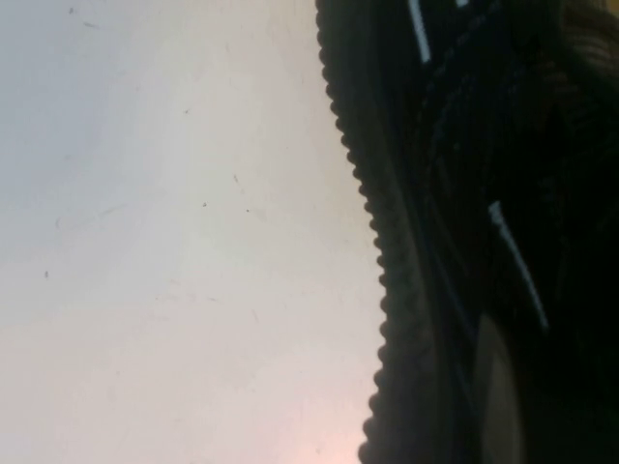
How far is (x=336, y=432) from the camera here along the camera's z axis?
1.190 ft

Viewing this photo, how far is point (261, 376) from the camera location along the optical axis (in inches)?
13.74

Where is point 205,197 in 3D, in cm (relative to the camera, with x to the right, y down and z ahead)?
(-5.7, -2.4, 34.4)

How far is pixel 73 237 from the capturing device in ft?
1.05

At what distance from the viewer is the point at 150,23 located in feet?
1.11

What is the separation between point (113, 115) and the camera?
32.9 centimetres

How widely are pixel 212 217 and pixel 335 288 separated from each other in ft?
0.29

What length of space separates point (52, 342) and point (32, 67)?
0.488ft

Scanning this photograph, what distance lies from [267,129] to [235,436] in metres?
0.18

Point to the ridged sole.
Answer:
(388, 243)

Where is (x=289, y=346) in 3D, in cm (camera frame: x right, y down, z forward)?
(-0.7, 6.6, 35.6)

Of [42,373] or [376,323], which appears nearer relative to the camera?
[42,373]

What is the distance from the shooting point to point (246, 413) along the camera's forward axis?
1.131 feet

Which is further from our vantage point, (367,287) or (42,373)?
(367,287)

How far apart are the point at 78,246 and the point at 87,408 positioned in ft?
0.29

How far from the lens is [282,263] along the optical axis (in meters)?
0.36

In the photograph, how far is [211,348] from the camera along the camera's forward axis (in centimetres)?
34.0
